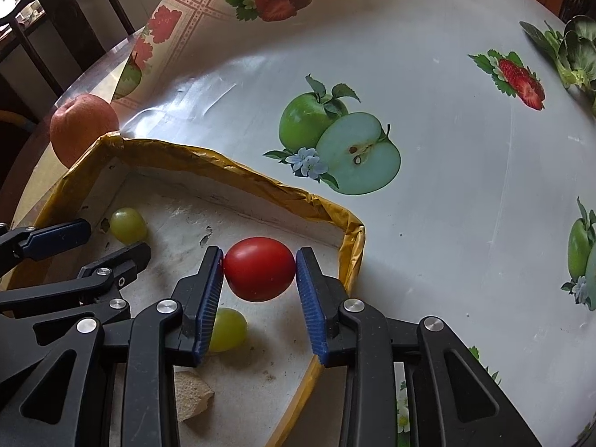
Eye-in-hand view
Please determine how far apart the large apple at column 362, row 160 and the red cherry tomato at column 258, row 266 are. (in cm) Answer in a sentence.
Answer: A string stretched from the large apple at column 362, row 160 to the red cherry tomato at column 258, row 266 would measure 10.4 cm.
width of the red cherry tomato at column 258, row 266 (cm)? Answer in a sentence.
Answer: Side to side, the width of the red cherry tomato at column 258, row 266 is about 3.1 cm.
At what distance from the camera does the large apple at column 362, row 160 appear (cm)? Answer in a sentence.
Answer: From the viewpoint of this photo, the large apple at column 362, row 160 is 17.0 cm away.
